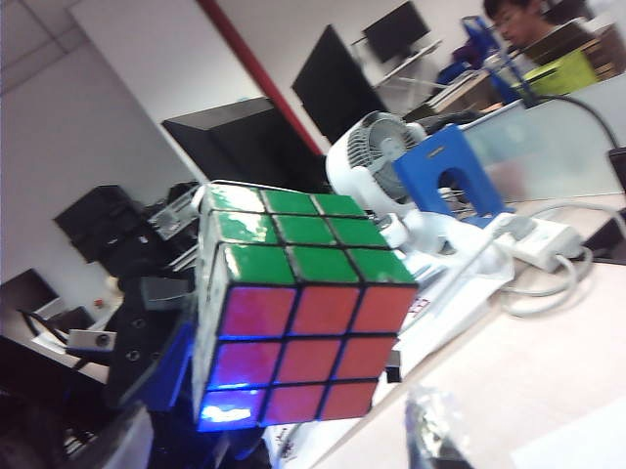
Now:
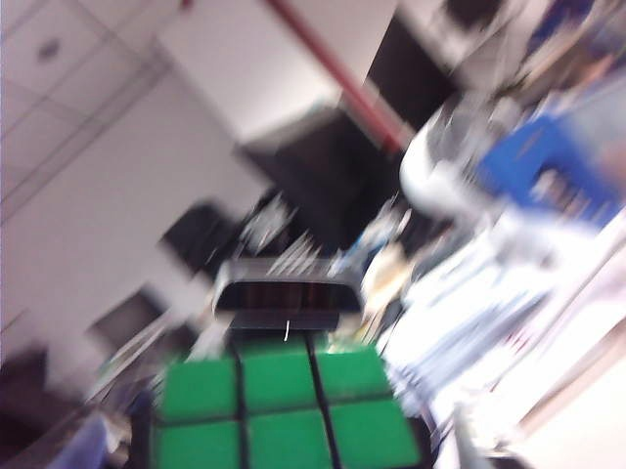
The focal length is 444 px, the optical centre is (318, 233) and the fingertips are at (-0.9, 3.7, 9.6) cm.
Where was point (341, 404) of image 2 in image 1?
[335, 217]
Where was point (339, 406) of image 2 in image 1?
[334, 218]
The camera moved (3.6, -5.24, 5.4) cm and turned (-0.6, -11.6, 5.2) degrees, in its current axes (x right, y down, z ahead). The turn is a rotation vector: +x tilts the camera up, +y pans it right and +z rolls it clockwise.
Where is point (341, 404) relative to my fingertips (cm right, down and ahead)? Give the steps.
In image 1: (335, 217)
Lens distortion: small
Corrected for the turn = (335, 217) rotated by (0.6, 11.6, -5.2) degrees = (425, 206)
Parallax in y = 206 − 404 = -198 px
Pixels from centre = 206 − 233 = -27 px
Depth = (focal length × move down − pixels from centre × move ahead) / parallax = (444 × (-5.24) − (-27) × 5.4) / (-198) = (-2326.56 − (-145.8)) / (-198) = -2180.76 / (-198) = 11.0 cm
Right of the camera = (x − centre x) × depth / focal length = (341 − 318) × 11.0 / 444 = 0.6 cm
Down from the camera = (y − centre y) × depth / focal length = (404 − 233) × 11.0 / 444 = 4.2 cm
From the fingertips = (right, down, depth) − fingertips = (0.6, 4.2, 11.0) − (-0.9, 3.7, 9.6) = (1.5, 0.5, 1.4) cm
Would the fingertips close on that exact spot? maybe
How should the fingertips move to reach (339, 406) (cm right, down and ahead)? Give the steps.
In image 1: (334, 218)
Lens distortion: small
Corrected for the turn = (334, 218) rotated by (0.6, 11.6, -5.2) degrees = (424, 207)
Parallax in y = 207 − 406 = -199 px
Pixels from centre = 207 − 233 = -26 px
Depth = (focal length × move down − pixels from centre × move ahead) / parallax = (444 × (-5.24) − (-26) × 5.4) / (-199) = (-2326.56 − (-140.4)) / (-199) = -2186.16 / (-199) = 11.0 cm
Right of the camera = (x − centre x) × depth / focal length = (339 − 318) × 11.0 / 444 = 0.5 cm
Down from the camera = (y − centre y) × depth / focal length = (406 − 233) × 11.0 / 444 = 4.3 cm
From the fingertips = (right, down, depth) − fingertips = (0.5, 4.3, 11.0) − (-0.9, 3.7, 9.6) = (1.4, 0.6, 1.4) cm
Would the fingertips close on that exact spot? maybe
